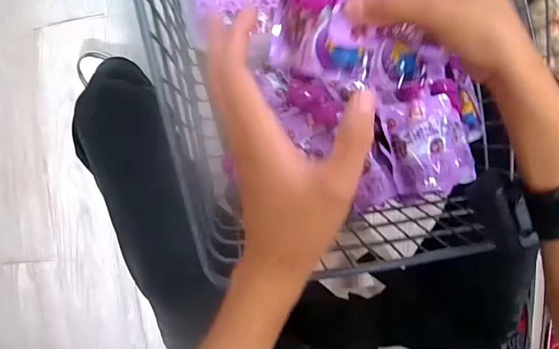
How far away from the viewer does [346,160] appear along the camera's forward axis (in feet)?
0.78

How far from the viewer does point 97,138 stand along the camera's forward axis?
459mm

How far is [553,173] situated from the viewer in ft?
0.84

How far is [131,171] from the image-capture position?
0.45m

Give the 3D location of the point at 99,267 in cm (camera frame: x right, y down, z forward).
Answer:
(-45.1, 23.8, 103.7)

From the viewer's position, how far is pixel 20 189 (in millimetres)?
982

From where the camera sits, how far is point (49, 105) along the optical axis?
978 mm

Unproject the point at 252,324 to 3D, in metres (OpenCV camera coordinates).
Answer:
(-0.015, 0.090, 0.255)

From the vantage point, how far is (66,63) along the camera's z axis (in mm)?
980

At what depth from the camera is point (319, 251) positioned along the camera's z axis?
0.25 metres

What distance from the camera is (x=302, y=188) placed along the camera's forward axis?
0.780 feet

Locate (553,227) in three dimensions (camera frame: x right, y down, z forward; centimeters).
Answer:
(19.5, 3.6, 26.7)
